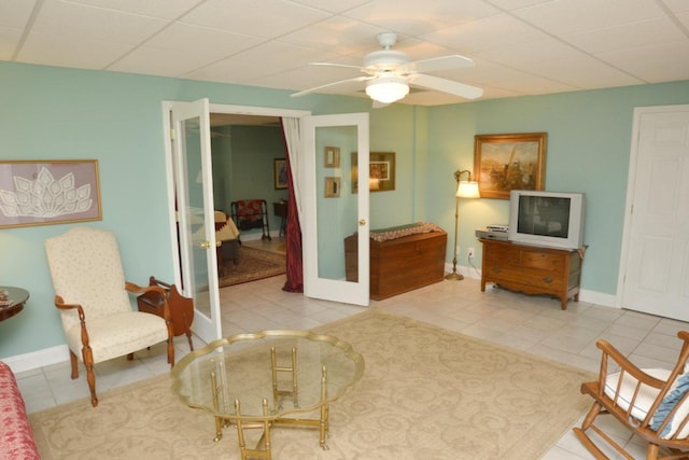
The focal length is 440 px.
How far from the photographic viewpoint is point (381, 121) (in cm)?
570

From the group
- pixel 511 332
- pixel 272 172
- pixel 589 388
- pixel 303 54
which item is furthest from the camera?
pixel 272 172

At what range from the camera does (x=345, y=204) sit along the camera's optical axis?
5.05m

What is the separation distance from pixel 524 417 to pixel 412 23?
2.42 metres

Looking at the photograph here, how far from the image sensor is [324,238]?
5.13 m

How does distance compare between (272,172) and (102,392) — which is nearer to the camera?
(102,392)

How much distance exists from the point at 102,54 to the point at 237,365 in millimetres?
2262

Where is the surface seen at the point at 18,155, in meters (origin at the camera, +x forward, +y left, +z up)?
(3.29, 2.41, 0.55)

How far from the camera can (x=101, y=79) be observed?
356 cm

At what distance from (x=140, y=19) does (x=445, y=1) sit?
60.5 inches

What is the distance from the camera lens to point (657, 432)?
6.78 ft

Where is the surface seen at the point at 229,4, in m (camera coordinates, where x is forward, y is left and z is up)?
(2.08, 0.54, 1.06)

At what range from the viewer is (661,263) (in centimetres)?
446

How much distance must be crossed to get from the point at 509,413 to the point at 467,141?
3874 mm

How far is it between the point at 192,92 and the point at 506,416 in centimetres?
362

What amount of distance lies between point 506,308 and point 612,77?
2.45 metres

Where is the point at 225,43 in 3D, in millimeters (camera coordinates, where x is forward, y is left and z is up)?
(2787, 747, 1170)

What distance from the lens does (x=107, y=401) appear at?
2.99m

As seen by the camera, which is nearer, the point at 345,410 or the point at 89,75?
the point at 345,410

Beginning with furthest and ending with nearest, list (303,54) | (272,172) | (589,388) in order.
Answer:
(272,172)
(303,54)
(589,388)

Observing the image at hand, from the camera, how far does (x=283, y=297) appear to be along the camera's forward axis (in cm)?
522

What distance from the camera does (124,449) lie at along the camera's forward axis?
249 cm
